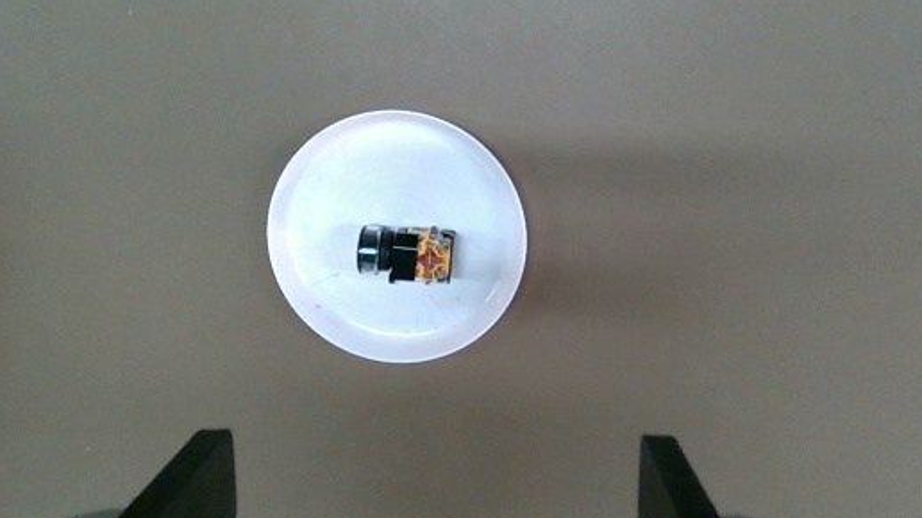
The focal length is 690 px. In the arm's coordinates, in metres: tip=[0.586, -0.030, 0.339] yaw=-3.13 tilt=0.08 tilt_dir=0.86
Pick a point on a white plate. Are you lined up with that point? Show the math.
White plate: pixel (395, 170)
Going straight down, the gripper lands at: (494, 203)
Offset right in the image: about -0.070 m
Offset up in the image: about 0.023 m
Image right, in the arm's axes = (cos(yaw), sin(yaw)) = (cos(-3.13), sin(-3.13)) = (-1.000, -0.012)
Image up, in the arm's axes = (-sin(yaw), cos(yaw)) = (0.012, -1.000)
Move = offset right * image right + offset up * image up = -0.070 * (-1.000, -0.012) + 0.023 * (0.012, -1.000) = (0.070, -0.022) m
Target = tip + move = (0.586, -0.030) + (0.070, -0.022) = (0.656, -0.052) m
Distance to move = sqrt(0.070^2 + (-0.022)^2) = 0.073 m
Lined up (within 0.02 m)? 0.073 >= 0.02, so no
